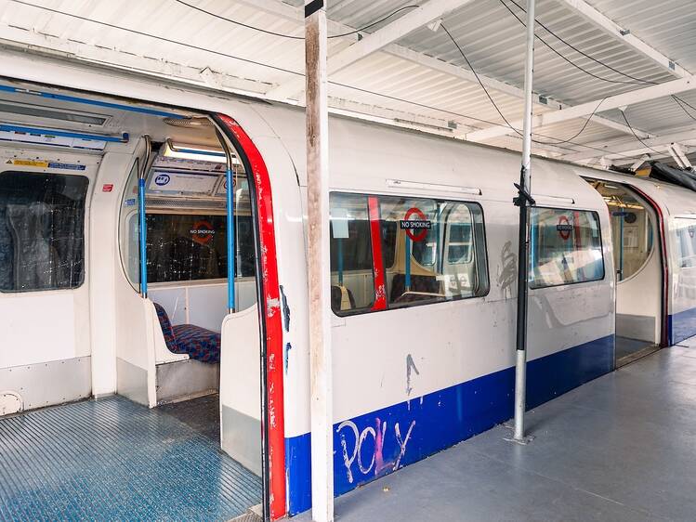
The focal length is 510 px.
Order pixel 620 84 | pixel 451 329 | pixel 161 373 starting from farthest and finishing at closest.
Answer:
1. pixel 620 84
2. pixel 161 373
3. pixel 451 329

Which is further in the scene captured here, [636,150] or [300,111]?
[636,150]

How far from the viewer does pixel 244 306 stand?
12.4 feet

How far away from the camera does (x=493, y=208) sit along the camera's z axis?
4056mm

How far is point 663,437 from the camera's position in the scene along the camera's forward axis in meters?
3.99

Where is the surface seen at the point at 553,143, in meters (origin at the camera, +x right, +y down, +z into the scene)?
(4.18, -2.39, 10.40)

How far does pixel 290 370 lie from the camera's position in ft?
8.87

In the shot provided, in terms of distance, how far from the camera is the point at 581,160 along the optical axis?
11.7 metres

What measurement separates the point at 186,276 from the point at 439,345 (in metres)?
3.03

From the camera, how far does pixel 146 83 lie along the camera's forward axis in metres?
2.55

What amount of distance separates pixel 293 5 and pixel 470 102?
4060 millimetres

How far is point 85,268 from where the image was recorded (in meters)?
4.52

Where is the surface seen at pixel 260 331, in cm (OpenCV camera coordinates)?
(-46, 37, 267)

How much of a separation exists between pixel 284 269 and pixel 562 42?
441 cm

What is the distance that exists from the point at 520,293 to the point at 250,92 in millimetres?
4786

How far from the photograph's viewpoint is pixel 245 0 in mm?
4214

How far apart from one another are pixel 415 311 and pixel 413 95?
193 inches

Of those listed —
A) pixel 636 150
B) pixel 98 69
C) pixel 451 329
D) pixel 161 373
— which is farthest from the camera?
pixel 636 150

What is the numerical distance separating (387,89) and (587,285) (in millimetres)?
3756

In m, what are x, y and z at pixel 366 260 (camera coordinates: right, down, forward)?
(0.12, 0.00, 3.18)

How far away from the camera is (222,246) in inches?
224

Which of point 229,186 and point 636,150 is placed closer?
point 229,186

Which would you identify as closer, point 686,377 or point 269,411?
point 269,411
